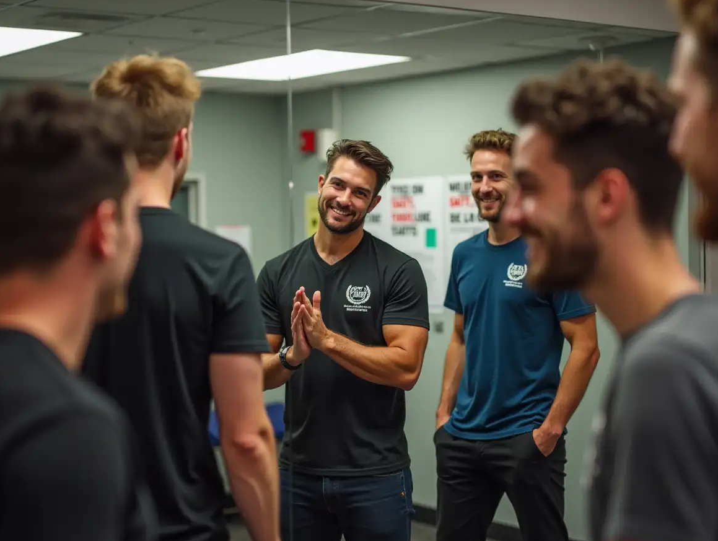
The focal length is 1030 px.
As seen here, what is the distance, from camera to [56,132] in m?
0.99

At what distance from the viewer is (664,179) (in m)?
1.27

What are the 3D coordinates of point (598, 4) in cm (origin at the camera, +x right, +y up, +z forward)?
(87, 97, 376)

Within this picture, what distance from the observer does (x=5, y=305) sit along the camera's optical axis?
0.98 metres

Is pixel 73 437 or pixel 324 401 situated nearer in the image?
pixel 73 437

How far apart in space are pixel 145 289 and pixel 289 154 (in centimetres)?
145

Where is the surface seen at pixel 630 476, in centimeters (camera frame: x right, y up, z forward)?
(27, -21, 102)

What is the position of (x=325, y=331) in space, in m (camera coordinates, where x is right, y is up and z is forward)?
(-0.09, -0.16, 2.69)

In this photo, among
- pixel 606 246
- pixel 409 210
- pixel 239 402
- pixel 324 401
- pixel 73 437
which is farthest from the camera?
pixel 409 210

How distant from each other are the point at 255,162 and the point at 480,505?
1226mm

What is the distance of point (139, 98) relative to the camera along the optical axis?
1.73 metres

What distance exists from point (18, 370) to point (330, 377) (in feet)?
6.24

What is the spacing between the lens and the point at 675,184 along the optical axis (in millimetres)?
1277

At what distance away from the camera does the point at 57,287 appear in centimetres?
101

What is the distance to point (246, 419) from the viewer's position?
1712 millimetres

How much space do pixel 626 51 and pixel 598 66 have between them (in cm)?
271

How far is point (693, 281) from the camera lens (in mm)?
1230

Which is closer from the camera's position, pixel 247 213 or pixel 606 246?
pixel 606 246

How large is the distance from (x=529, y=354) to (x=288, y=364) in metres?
0.77

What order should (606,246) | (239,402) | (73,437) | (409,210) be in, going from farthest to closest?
1. (409,210)
2. (239,402)
3. (606,246)
4. (73,437)

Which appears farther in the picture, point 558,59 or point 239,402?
point 558,59

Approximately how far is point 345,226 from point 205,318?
3.99ft

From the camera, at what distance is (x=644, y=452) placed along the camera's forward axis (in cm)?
101
